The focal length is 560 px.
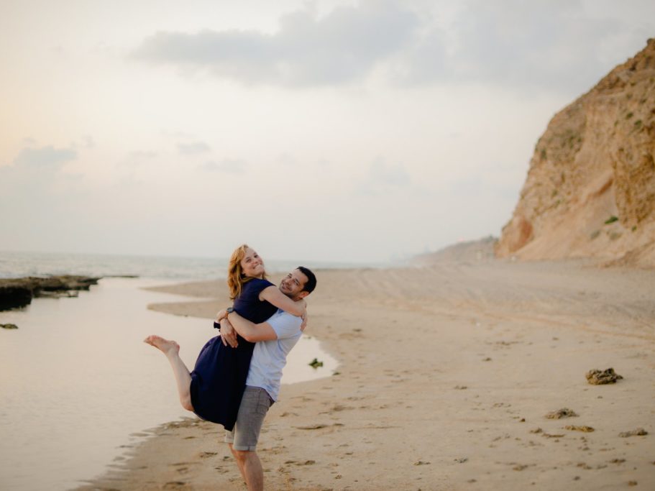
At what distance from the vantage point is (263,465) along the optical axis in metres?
5.09

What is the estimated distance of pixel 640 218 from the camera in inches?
868

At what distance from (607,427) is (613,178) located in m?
25.0

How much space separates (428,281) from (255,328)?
66.1ft

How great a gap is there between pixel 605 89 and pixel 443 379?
114 feet

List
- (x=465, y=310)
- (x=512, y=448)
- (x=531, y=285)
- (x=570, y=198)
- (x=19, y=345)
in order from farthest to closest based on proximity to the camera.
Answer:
(x=570, y=198) > (x=531, y=285) > (x=465, y=310) > (x=19, y=345) > (x=512, y=448)

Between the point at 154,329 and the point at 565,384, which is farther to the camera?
the point at 154,329

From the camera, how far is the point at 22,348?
10362 mm

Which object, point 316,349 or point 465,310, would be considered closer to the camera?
point 316,349

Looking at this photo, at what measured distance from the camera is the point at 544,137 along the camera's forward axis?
40482 millimetres

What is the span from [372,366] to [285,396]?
90.9 inches

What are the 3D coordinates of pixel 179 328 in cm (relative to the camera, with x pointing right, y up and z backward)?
(-361, -204, -1375)

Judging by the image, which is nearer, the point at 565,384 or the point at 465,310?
the point at 565,384

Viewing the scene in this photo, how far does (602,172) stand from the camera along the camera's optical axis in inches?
1235

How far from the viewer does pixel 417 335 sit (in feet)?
41.3

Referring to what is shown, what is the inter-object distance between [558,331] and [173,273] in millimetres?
43315

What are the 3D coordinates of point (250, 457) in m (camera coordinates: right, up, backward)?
(-0.54, -1.48, -3.94)

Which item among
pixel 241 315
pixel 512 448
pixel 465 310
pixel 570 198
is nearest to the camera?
pixel 241 315

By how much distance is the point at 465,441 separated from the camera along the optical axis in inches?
211

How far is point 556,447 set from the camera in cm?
489

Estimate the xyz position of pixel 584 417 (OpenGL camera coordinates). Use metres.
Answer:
(2.62, -1.75, -5.71)

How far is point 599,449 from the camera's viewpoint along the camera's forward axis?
4.72m

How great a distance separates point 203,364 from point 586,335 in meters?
8.65
